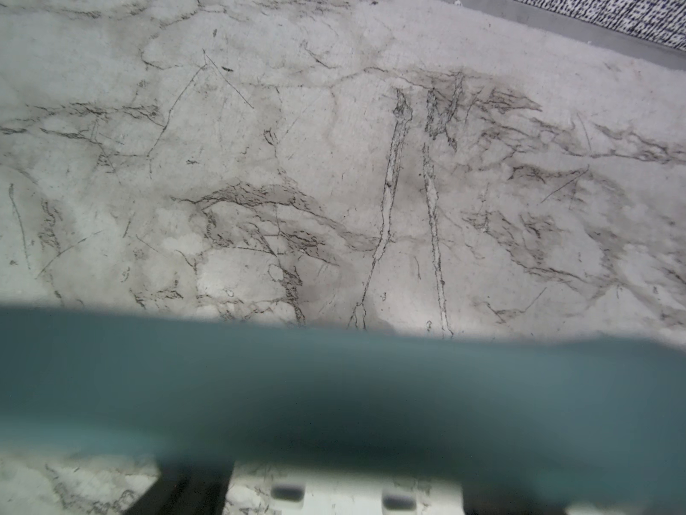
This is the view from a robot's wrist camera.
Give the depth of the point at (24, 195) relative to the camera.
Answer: Its depth is about 0.197 metres.
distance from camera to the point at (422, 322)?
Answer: Somewhere near 0.188 metres.
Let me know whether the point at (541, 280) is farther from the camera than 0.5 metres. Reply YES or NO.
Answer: NO.
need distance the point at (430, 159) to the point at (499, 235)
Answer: approx 0.068 metres
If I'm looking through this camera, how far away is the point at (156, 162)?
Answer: Maybe 0.203 metres.
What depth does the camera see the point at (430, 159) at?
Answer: I'd say 0.208 metres.
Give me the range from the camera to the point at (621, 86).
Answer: I'd say 0.221 metres.
